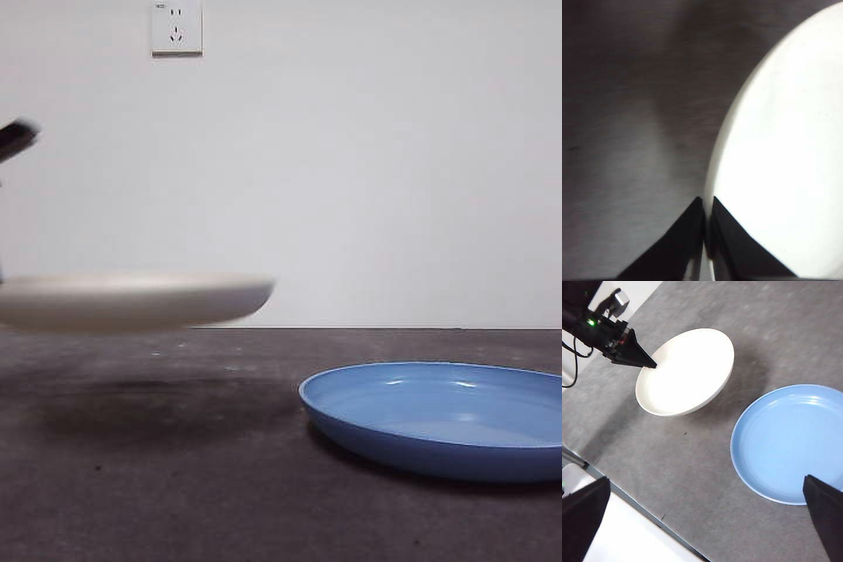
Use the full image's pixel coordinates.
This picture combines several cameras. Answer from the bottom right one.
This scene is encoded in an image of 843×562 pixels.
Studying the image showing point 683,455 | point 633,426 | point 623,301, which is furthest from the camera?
point 633,426

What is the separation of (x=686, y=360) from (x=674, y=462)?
0.195m

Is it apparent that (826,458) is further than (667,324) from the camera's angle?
No

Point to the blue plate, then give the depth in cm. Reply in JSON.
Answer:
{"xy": [802, 442], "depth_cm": 40.1}

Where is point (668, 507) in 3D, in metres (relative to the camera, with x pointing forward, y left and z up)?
(0.445, 0.056, -0.144)

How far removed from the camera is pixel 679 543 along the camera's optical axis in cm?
41.2

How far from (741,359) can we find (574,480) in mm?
435

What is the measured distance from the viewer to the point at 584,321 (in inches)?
15.97

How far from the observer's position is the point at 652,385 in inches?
19.62

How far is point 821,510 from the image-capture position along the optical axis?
0.341 feet

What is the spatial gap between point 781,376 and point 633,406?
33.8 centimetres

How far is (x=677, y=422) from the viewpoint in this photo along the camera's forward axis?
1.750 ft

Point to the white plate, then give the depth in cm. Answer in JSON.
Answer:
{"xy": [685, 371], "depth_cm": 50.2}

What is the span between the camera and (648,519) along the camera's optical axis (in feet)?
1.477

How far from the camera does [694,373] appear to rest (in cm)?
49.2

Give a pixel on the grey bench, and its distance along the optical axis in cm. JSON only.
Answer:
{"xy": [690, 469], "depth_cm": 46.5}

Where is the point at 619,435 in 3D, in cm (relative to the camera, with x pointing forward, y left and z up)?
(58.6, 18.2, -3.2)

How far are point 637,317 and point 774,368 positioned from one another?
533 mm

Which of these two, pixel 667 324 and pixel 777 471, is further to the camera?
pixel 667 324

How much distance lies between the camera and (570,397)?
2.466 ft
